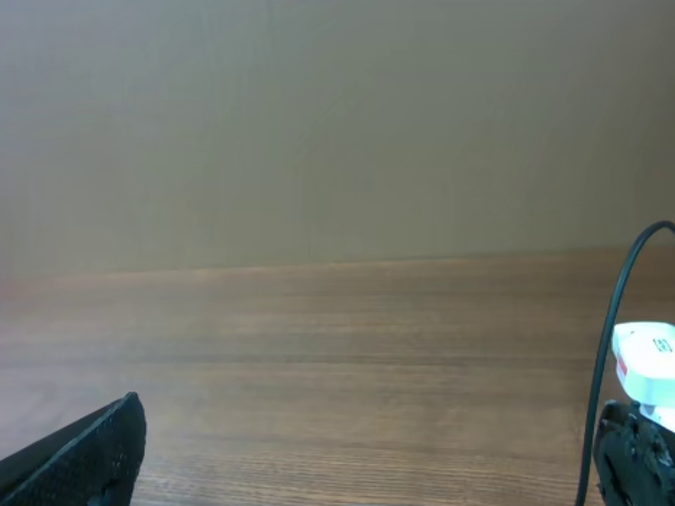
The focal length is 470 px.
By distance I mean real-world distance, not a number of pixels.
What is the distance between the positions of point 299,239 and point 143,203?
0.777 feet

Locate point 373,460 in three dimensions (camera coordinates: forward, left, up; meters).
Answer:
(0.332, -0.026, -0.148)

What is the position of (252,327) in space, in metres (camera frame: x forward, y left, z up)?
(0.534, 0.094, -0.084)

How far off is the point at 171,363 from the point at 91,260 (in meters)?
0.363

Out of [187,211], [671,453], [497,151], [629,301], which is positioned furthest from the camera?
[187,211]

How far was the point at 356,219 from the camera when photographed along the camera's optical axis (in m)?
0.633

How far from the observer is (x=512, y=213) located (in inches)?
22.83

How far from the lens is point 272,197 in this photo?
2.127ft

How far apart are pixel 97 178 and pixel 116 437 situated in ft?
2.300

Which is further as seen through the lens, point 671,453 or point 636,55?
point 636,55

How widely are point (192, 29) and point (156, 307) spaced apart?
0.349 meters

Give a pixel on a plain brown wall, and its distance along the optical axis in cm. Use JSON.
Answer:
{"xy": [346, 123], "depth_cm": 58.3}

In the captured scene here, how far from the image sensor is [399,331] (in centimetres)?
47.8

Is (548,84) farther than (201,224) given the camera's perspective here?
No

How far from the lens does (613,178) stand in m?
0.534

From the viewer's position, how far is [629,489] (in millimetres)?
79

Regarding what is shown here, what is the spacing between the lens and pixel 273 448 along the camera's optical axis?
360 millimetres

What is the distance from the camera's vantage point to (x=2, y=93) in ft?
2.227
